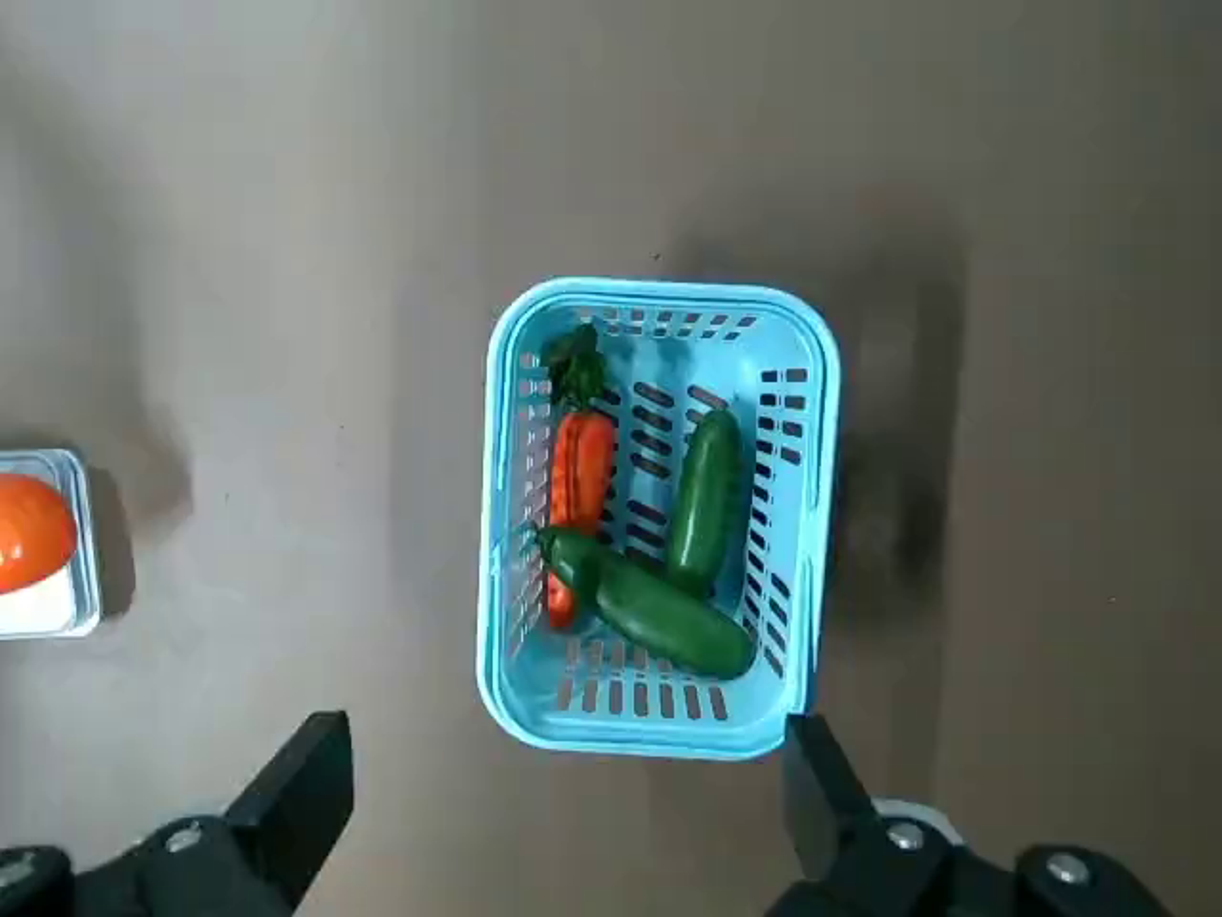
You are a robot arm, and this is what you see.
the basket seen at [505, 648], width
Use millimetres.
200 mm
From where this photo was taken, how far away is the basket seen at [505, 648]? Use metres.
0.447 m
